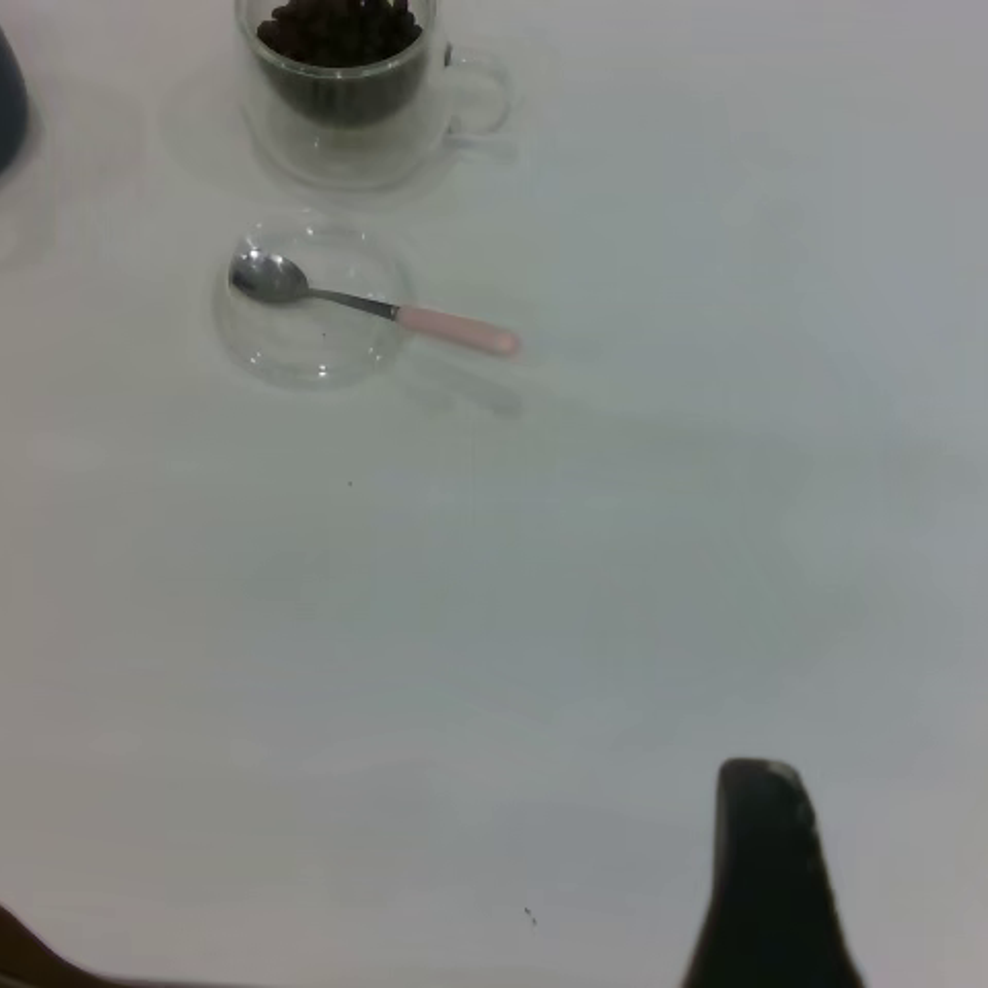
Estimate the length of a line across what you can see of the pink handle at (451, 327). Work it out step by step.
Physical size ≈ 5.6 cm
Edge pixels: (398, 313), (519, 346)
Size in pixels = sqrt((519 - 398)^2 + (346 - 313)^2) = 125 px
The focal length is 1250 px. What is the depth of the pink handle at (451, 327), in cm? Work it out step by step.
Distance = focal length * physical size / size in pixels = 1250 * 5.6 / 125 = 56.0 cm
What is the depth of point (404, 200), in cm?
59.0
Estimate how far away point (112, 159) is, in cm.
59.1
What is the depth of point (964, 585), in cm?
51.1
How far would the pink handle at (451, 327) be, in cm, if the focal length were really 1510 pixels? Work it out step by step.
Distance = focal length * physical size / size in pixels = 1510 * 5.6 / 125 = 67.6 cm
